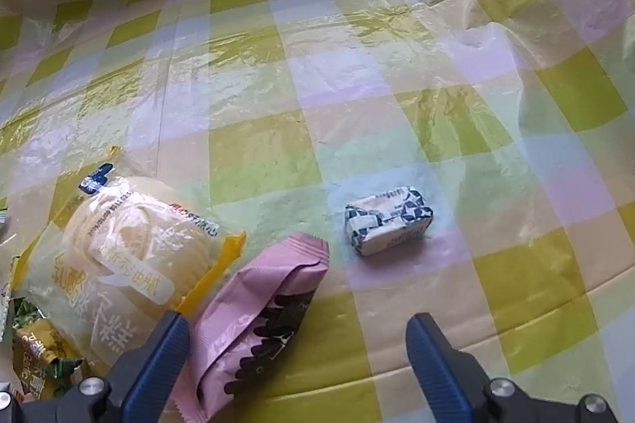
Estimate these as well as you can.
If the small blue-and-white patterned block at (386, 220) were pushed sideways until it fit snugly against the pink snack packet at (257, 319), which way would it travel in the photo, right or left? -> left
Counting items across the picture from one side, which side, right or left, should you count from for the small blue-and-white patterned block at (386, 220) to be counted after the pink snack packet at (257, 319)? -> left
Sorting by position in the frame with the highest in the image listed first, which of the small blue-and-white patterned block at (386, 220) or the pink snack packet at (257, 319) comes first? -> the small blue-and-white patterned block
